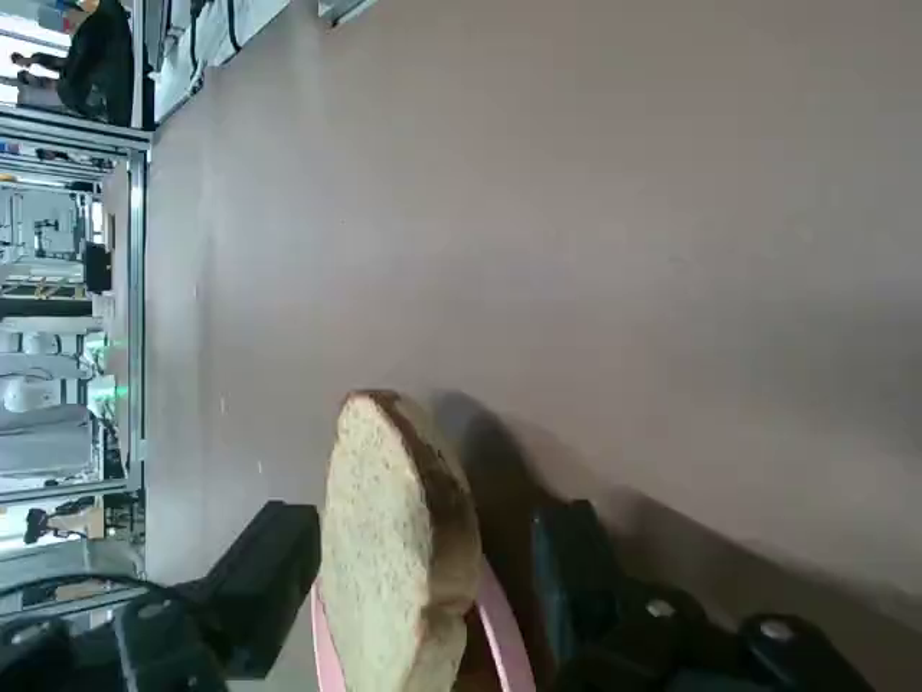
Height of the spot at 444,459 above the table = 0.04 metres.
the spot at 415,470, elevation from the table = 0.05 metres.
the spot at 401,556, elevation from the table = 0.05 metres.
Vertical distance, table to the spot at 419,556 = 0.05 metres.
